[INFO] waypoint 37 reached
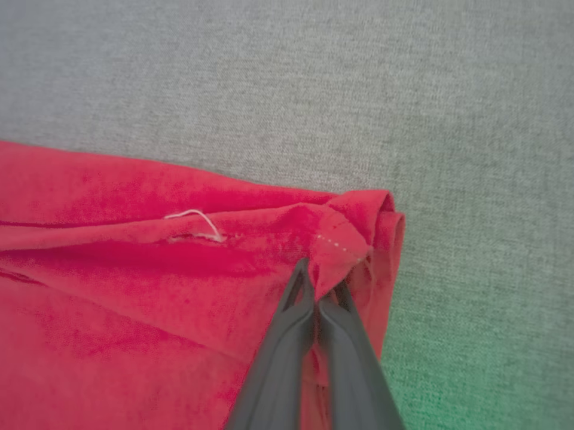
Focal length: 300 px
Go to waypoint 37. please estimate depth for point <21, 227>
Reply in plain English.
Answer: The depth is 14.9 centimeters.
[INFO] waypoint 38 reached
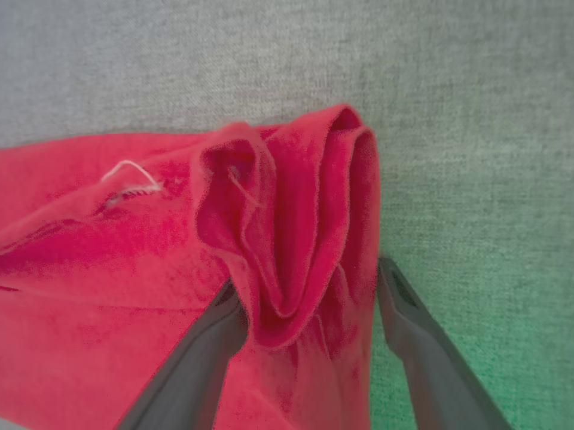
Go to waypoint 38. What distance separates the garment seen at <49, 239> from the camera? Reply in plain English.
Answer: The garment seen at <49, 239> sits about 13.0 centimeters away.
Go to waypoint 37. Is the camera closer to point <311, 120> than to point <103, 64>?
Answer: yes
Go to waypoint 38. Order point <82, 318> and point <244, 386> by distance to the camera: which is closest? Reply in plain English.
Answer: The closer one is point <244, 386>.
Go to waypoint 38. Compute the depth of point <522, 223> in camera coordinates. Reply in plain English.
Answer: Roughly 7.6 centimeters.
